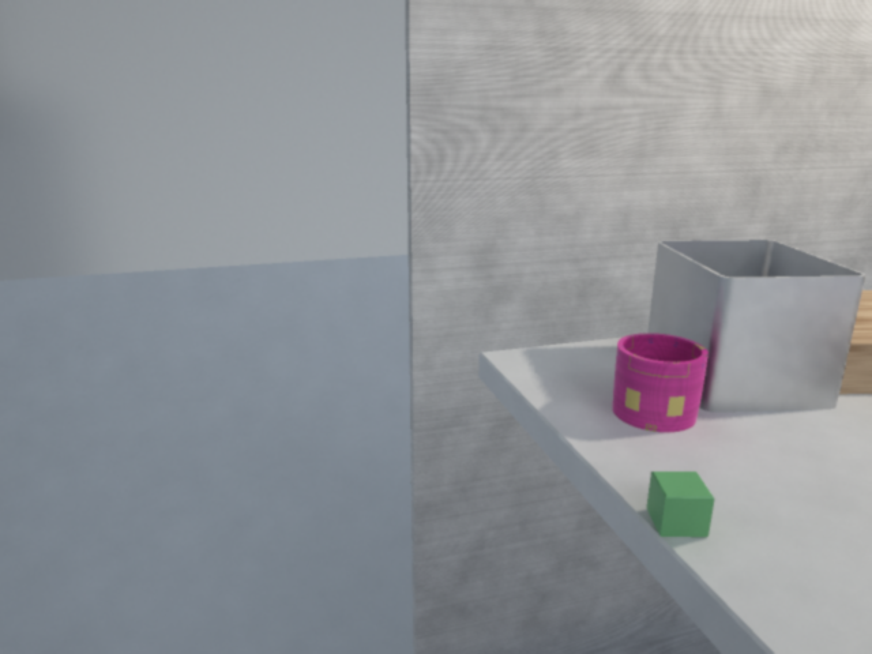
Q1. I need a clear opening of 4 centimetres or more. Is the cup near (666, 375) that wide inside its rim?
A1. yep

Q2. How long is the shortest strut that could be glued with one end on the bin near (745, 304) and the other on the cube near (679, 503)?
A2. 15 centimetres

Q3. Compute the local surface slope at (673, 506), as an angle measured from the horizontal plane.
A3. 90 degrees

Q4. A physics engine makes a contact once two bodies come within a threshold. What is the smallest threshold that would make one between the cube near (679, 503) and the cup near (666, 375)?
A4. 10 centimetres

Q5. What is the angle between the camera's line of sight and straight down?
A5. 71 degrees

